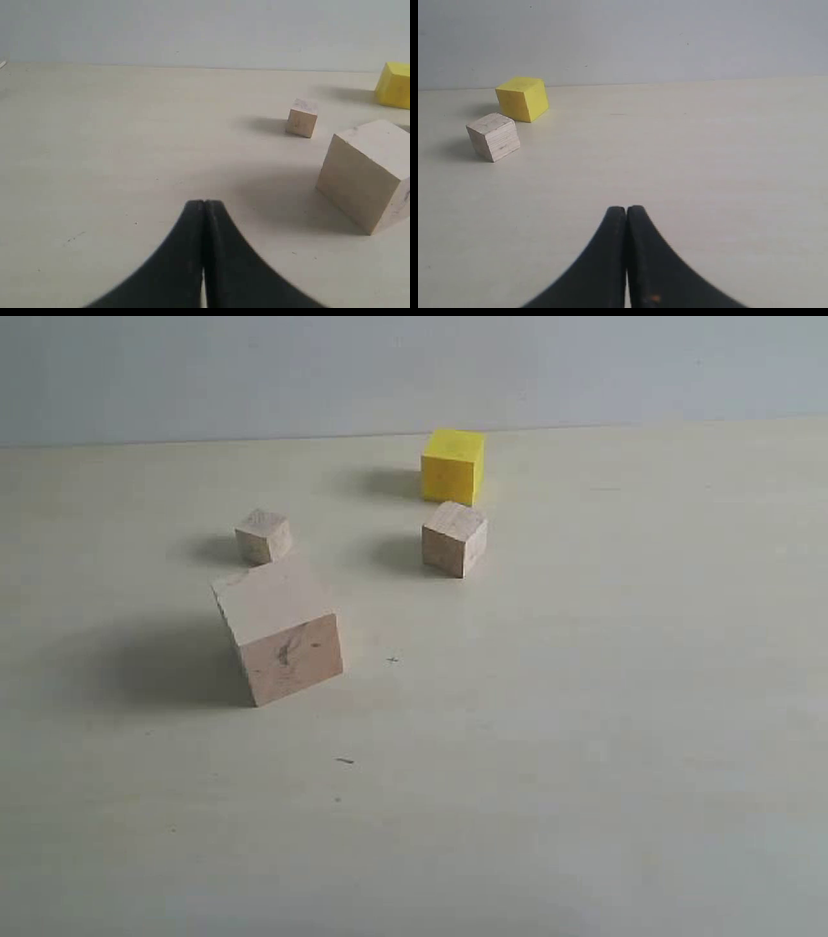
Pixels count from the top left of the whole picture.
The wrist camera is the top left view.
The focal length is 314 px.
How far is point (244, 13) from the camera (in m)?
0.607
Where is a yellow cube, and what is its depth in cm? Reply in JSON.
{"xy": [394, 85], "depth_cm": 54.3}
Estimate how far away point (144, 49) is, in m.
0.641
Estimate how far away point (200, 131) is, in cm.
47.4
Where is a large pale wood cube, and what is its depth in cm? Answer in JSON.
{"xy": [366, 175], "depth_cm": 31.5}
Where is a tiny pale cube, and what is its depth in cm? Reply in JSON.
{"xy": [301, 117], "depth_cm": 46.0}
